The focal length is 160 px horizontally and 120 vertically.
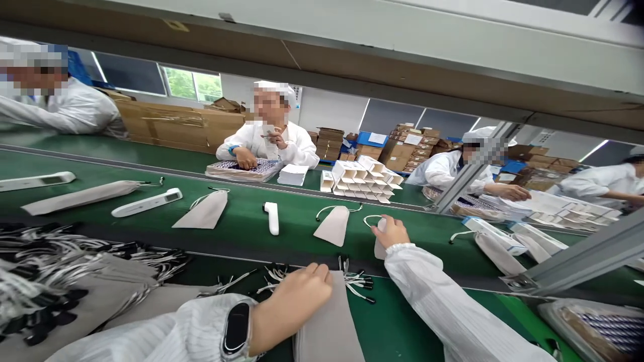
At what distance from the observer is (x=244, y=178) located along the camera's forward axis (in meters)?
0.645

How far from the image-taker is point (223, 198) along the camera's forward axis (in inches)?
19.00

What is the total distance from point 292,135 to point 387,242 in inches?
33.27

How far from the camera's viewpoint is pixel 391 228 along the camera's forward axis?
1.173 feet

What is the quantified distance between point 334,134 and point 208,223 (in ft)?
10.812

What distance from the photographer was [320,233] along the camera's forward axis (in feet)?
1.338

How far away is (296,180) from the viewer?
0.681 m

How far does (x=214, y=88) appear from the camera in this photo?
6.756 m

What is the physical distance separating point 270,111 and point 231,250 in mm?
871

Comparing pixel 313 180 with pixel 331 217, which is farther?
pixel 313 180

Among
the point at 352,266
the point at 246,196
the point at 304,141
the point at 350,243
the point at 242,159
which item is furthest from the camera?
the point at 304,141

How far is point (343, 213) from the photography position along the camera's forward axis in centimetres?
48.8

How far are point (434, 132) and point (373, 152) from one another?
4.535ft

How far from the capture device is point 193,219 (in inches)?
15.39

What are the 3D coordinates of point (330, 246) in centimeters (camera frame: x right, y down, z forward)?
(1.1, 21.1, 39.0)

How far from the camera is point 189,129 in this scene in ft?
2.878

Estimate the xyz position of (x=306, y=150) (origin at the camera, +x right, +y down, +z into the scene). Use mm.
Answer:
(-112, -241, 893)

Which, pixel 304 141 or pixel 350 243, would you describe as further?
pixel 304 141

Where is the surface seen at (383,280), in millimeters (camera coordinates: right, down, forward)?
(114, 260, 313)

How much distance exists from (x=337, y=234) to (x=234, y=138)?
2.798ft

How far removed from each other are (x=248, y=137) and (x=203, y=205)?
62.8cm

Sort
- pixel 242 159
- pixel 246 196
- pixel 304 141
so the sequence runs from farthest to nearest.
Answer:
1. pixel 304 141
2. pixel 242 159
3. pixel 246 196

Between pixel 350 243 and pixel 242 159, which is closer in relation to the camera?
pixel 350 243
